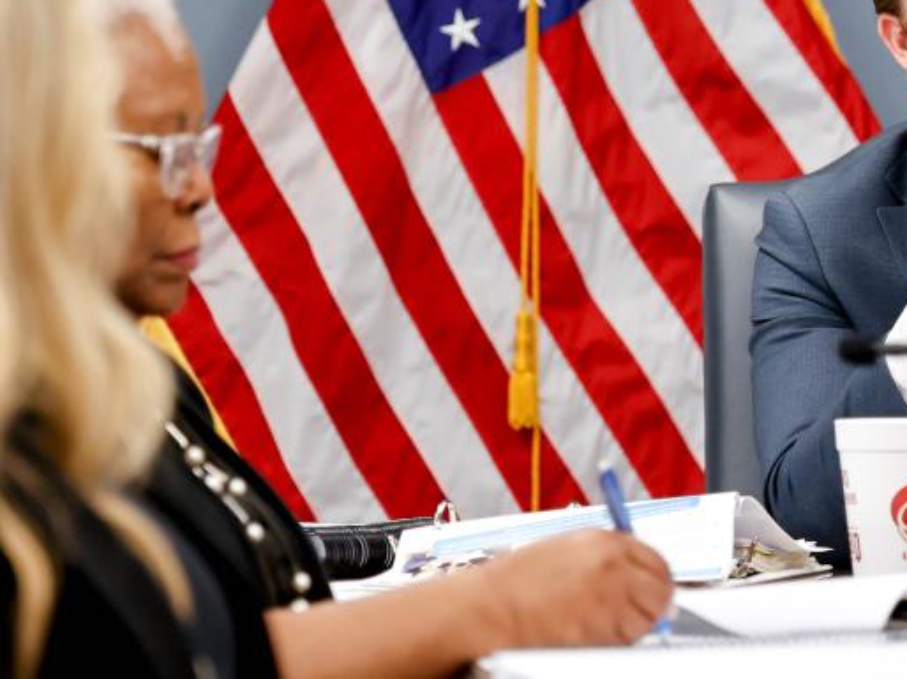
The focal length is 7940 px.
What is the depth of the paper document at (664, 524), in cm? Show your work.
Opposite edges: (392, 573), (802, 542)
Physical size ≈ 32.1 cm
Size in pixels = √((802 - 392)² + (573 - 542)²) = 411 px
Distance from the camera = focal length × physical size / size in pixels = 7940 × 32.1 / 411 = 620.1 cm
